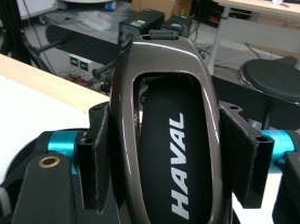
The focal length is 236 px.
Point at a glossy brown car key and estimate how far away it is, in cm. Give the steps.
Location: (168, 144)
Endpoints: (112, 141), (219, 136)
Span in the image = sqrt((219 - 112)**2 + (141 - 136)**2) = 107 px
True span ~ 3.9 cm
Depth = focal length * true span / span in the image = 236 * 3.9 / 107 = 8.6 cm
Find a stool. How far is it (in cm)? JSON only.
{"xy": [281, 80], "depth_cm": 94.7}
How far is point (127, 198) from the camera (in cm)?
7.9
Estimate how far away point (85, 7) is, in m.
2.731
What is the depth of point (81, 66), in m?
1.562
